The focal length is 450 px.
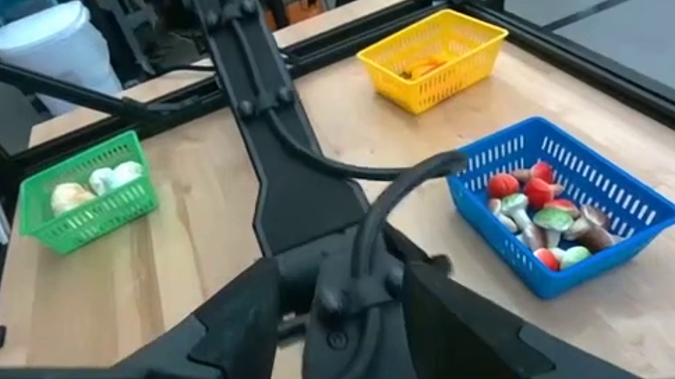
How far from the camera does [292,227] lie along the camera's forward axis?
0.788ft

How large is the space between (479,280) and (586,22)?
2310 millimetres

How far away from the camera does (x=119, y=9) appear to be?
2.437 meters

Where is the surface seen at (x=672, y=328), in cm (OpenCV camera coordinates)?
(23.8, 9.9, 33.8)

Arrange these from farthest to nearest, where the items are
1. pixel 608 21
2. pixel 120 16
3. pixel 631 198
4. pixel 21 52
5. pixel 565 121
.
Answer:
pixel 120 16 > pixel 608 21 > pixel 21 52 > pixel 565 121 > pixel 631 198

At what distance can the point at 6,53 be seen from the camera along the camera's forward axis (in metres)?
1.919

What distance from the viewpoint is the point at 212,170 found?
569 millimetres

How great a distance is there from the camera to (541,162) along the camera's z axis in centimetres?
43.9

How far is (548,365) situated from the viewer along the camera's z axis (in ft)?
0.205

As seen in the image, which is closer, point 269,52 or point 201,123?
point 269,52

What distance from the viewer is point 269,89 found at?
26.2cm

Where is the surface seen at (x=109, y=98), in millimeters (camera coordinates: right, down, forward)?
(-319, -128, 610)

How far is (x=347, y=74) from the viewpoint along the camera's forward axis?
674 millimetres

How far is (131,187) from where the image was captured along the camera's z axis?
0.494 m

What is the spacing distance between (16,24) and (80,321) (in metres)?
2.286

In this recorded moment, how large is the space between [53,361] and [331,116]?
41.9 cm

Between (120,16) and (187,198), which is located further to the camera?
(120,16)

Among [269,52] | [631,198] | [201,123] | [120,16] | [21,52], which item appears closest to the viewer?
[269,52]

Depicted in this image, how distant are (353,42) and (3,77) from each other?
0.482 m

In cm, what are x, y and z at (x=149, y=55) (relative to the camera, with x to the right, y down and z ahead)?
(-116.6, -83.6, 273.8)

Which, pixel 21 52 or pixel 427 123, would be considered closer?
pixel 427 123

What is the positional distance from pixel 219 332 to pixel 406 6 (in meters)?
0.767

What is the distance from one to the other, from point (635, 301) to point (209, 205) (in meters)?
0.415
